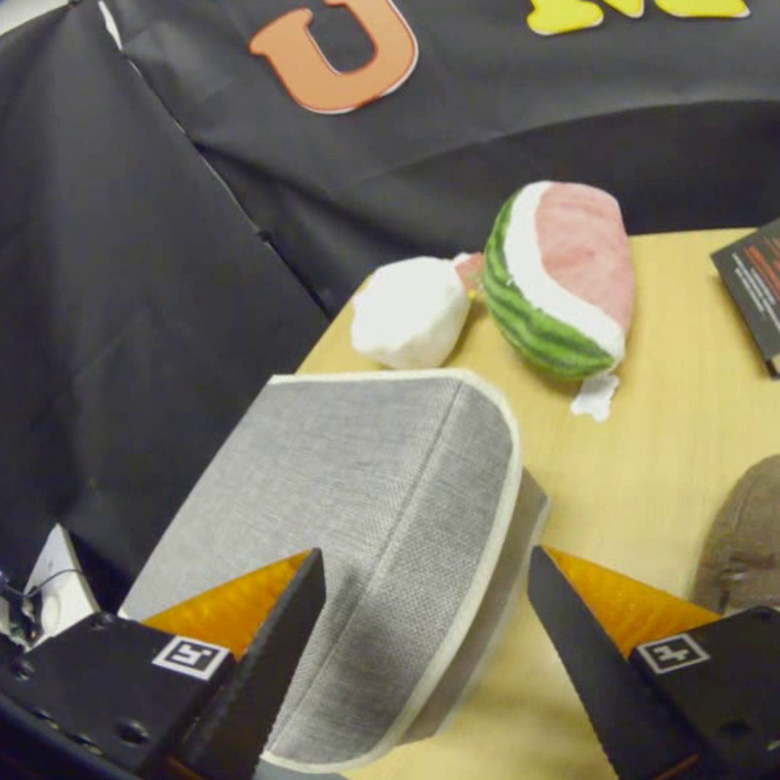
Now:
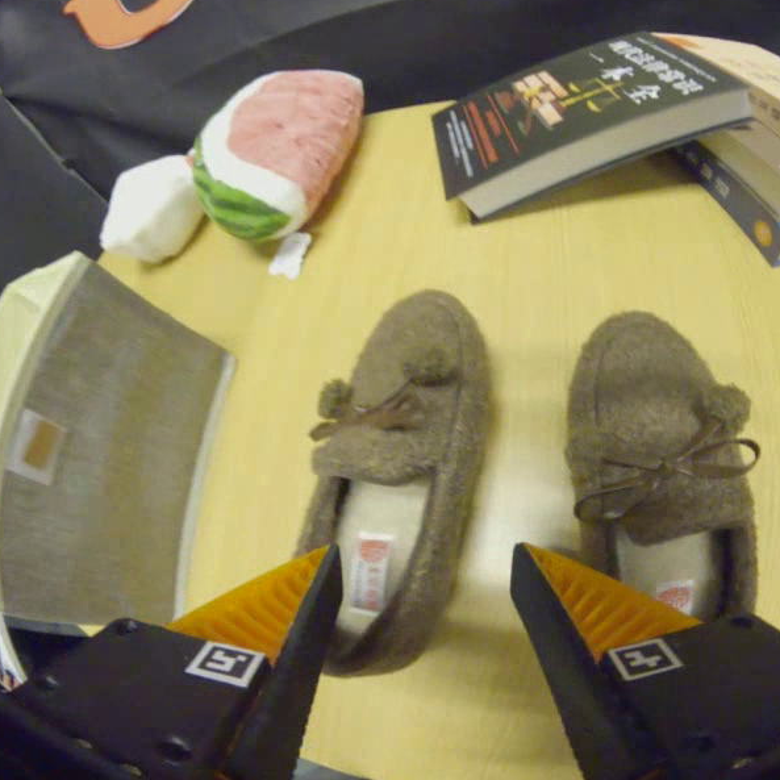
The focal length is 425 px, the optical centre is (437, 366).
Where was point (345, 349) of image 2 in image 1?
[681, 499]
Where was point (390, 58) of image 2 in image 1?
[621, 171]
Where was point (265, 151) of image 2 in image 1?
[588, 284]
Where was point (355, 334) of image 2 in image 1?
[690, 485]
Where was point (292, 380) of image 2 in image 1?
[627, 527]
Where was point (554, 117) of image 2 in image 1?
out of view
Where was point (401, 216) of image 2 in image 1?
[702, 363]
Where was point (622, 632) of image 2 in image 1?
on the gripper
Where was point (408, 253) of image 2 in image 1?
[725, 405]
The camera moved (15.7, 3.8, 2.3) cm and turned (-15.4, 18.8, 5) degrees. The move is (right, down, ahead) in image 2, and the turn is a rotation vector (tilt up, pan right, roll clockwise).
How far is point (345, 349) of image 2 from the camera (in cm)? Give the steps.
Same point in image 1: (681, 499)
Lens distortion: too large to triangulate
Depth: about 30.1 cm
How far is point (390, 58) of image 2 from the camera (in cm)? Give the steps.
Same point in image 1: (621, 171)
Lens distortion: too large to triangulate
Depth: about 46.2 cm
